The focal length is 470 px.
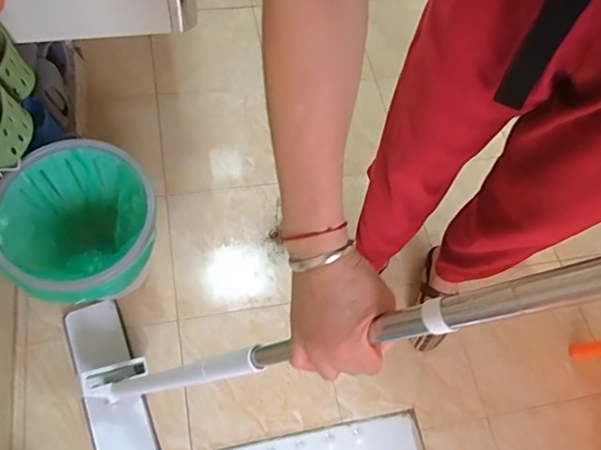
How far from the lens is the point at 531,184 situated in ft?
2.108

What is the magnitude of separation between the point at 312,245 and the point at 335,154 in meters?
0.073

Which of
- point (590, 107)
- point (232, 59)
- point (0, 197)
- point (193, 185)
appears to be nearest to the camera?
point (590, 107)

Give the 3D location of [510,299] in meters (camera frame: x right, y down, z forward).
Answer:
(0.127, 0.045, 0.292)

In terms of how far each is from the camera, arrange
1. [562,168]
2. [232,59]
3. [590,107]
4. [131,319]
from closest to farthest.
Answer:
[590,107]
[562,168]
[131,319]
[232,59]

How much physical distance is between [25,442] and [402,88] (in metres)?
0.882

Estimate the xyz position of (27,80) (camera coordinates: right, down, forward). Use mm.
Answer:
(-470, -248, 801)

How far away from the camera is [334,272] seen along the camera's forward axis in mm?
368

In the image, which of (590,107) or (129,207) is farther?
(129,207)

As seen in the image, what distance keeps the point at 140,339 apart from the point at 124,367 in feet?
0.272

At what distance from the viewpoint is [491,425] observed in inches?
40.27

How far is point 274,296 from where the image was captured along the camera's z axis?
103.8 cm

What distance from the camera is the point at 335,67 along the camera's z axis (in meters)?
0.329

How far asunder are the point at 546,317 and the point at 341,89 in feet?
3.219

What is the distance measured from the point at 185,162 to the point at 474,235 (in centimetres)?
68.8

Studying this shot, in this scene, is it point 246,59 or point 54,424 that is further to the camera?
point 246,59

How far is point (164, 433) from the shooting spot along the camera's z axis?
898 mm

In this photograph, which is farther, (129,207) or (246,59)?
(246,59)

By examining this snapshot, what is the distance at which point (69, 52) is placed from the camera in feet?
3.756

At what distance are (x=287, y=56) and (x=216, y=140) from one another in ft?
2.949

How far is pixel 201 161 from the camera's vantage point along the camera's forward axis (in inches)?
45.46

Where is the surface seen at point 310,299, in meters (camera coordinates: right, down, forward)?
(0.008, 0.059, 0.378)

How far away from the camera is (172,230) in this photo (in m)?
1.076
